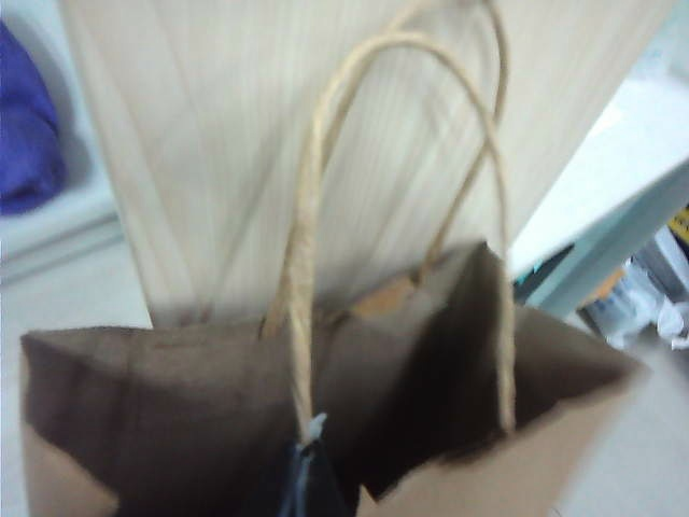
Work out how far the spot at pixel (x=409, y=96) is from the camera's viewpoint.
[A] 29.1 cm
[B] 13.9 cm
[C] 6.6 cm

B

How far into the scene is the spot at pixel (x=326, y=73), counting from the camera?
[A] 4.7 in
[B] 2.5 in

A

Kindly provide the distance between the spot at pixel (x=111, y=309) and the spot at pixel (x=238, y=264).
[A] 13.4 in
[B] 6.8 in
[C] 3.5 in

B

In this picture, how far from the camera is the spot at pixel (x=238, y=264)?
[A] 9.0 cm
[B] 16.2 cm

B

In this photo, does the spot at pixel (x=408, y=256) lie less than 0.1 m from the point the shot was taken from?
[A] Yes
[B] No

B

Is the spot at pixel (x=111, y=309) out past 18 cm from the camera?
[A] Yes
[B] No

A

